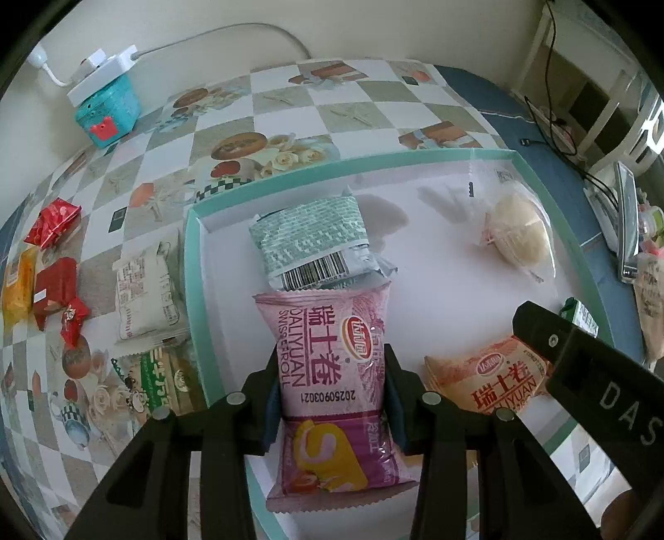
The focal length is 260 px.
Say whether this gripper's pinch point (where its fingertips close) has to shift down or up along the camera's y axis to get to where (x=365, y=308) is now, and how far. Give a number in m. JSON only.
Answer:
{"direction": "up", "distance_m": 0.026}

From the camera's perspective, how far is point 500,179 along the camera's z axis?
13.4cm

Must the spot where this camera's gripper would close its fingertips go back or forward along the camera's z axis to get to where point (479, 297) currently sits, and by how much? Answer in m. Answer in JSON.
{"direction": "forward", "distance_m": 0.019}

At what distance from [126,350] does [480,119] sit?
421 mm

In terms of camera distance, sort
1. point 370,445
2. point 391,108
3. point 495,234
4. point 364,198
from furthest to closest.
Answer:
point 391,108, point 364,198, point 495,234, point 370,445

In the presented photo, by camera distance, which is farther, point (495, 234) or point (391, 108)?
point (391, 108)

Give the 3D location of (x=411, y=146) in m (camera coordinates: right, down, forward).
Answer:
(0.074, -0.127, 0.200)

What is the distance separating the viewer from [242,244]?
15.6 centimetres

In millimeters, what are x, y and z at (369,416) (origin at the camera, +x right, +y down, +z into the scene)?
(14, 48, 84)

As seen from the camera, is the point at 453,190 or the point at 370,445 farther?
the point at 453,190

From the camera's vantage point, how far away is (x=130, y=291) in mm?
128

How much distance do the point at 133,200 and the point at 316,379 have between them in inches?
8.94

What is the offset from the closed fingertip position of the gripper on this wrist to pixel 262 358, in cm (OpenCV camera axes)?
(-3.8, 0.6, 0.3)

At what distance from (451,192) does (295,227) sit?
13.3 centimetres

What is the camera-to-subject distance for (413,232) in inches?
6.49

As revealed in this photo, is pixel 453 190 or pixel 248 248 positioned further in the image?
pixel 453 190

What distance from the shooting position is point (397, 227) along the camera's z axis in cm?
16.5

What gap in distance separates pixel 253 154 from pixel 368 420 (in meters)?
0.209

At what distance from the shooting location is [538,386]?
0.294ft

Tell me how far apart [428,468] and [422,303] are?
0.108m

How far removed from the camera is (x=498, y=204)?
13.1cm

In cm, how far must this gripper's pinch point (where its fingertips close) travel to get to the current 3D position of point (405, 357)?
4.3

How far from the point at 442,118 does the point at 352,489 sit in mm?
324

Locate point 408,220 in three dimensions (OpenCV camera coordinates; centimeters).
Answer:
(5.4, -4.5, 16.8)

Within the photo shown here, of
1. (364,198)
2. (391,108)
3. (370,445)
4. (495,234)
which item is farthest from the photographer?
(391,108)

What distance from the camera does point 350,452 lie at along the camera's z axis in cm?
7.7

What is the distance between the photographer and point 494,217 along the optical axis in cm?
13.6
